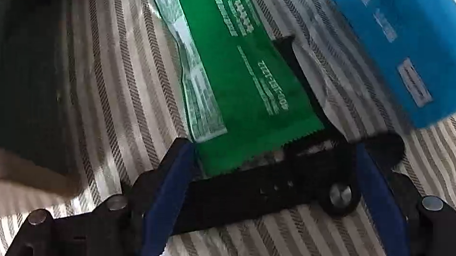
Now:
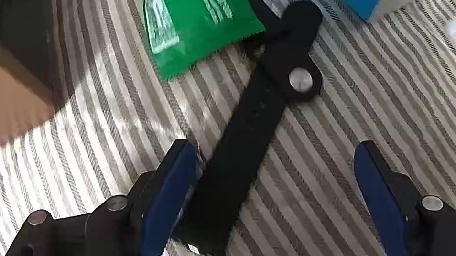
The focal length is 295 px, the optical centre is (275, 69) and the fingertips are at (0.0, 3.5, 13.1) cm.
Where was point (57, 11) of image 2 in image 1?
[69, 62]
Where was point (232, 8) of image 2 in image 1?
[287, 99]
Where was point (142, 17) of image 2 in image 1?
[177, 94]
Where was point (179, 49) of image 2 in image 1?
[226, 143]
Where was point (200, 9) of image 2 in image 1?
[252, 95]
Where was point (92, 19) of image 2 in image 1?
[113, 85]
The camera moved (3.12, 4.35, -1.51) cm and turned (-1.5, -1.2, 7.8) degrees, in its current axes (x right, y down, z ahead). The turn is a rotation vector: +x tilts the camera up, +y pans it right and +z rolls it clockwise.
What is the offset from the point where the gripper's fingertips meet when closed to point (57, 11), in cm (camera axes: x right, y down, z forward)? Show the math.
In image 1: (69, 62)
Lens distortion: too large to triangulate
Estimated depth ≈ 14.5 cm
Right of the camera ≈ -13.7 cm
Down from the camera ≈ -3.6 cm
Offset = (right, down, depth) - fingertips = (-13.7, -3.6, 14.5) - (0.0, 3.5, 13.1) = (-13.7, -7.1, 1.4) cm
Would the fingertips close on that exact spot? no
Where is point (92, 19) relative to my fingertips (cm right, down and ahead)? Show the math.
In image 1: (113, 85)
Lens distortion: too large to triangulate
Estimated depth ≈ 14.5 cm
Right of the camera ≈ -10.6 cm
Down from the camera ≈ -2.9 cm
Offset = (right, down, depth) - fingertips = (-10.6, -2.9, 14.5) - (0.0, 3.5, 13.1) = (-10.6, -6.4, 1.4) cm
Would the fingertips close on that exact spot? no
